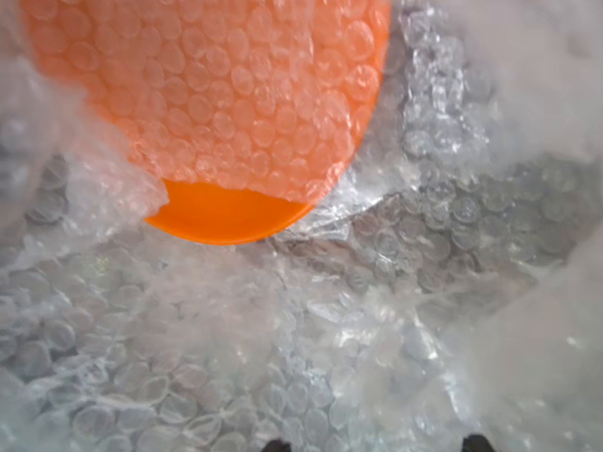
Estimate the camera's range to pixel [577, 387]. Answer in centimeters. Around 12.3 centimeters
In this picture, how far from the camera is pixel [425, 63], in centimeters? Around 12.1 centimeters
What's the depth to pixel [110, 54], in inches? Around 6.4 inches
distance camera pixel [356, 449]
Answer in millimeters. Around 182 millimeters
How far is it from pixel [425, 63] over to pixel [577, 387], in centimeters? Around 11.9 centimeters
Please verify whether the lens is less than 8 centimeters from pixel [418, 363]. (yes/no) No
